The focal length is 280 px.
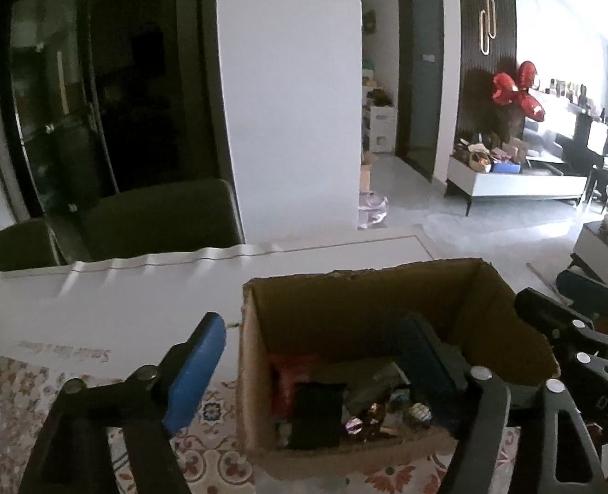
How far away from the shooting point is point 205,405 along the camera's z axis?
28.7cm

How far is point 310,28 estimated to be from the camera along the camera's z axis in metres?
0.908

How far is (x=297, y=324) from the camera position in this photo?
0.887 feet

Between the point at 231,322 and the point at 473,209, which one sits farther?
the point at 473,209

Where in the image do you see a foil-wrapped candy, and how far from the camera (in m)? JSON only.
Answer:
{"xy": [419, 413], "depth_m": 0.240}

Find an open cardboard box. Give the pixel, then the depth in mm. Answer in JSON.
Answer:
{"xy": [363, 296], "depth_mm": 255}

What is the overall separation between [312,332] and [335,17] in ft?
3.955

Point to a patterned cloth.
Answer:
(2, 413)

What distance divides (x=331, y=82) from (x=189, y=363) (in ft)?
4.055

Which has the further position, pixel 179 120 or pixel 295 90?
pixel 179 120

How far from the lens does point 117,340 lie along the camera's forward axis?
1.179ft

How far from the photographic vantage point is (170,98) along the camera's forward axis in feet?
3.798

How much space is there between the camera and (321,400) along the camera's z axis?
0.247 meters

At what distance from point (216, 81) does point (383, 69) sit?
2980mm

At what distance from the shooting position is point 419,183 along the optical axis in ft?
8.407

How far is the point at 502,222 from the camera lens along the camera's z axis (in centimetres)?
195.7

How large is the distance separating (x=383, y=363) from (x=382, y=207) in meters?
1.443

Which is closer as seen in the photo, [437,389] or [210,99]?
[437,389]

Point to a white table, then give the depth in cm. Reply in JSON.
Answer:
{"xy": [133, 288], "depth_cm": 45.8}

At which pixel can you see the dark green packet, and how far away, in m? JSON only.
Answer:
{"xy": [317, 413], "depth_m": 0.239}

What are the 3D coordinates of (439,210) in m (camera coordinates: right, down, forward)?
(1.107, -0.300, 2.125)

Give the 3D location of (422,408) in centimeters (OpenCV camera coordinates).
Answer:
(12.3, 17.1, 24.5)
